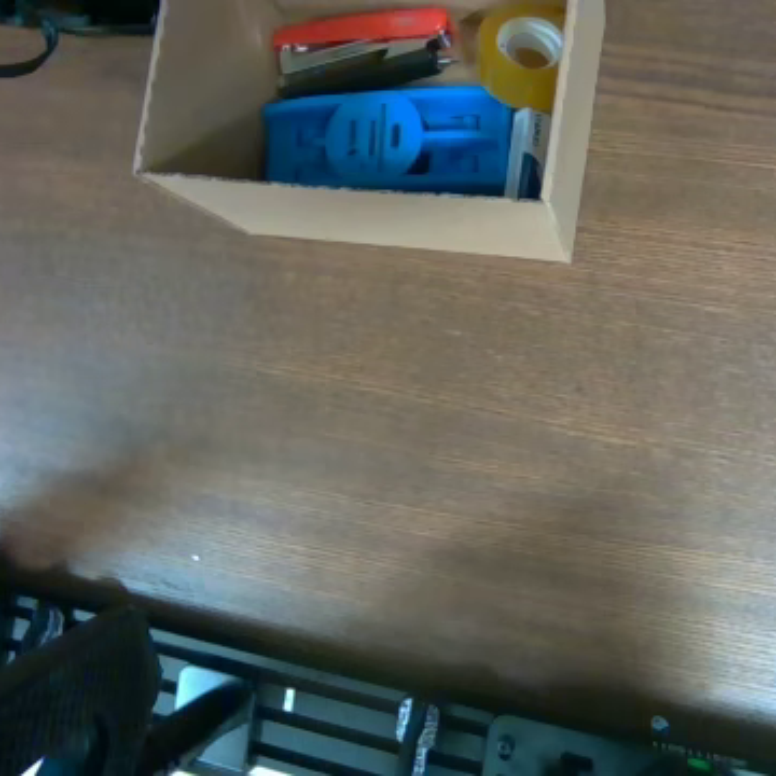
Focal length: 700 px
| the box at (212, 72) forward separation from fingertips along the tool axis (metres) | 0.318 |
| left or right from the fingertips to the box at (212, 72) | left |
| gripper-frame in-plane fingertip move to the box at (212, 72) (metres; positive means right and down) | (-0.146, -0.070) |
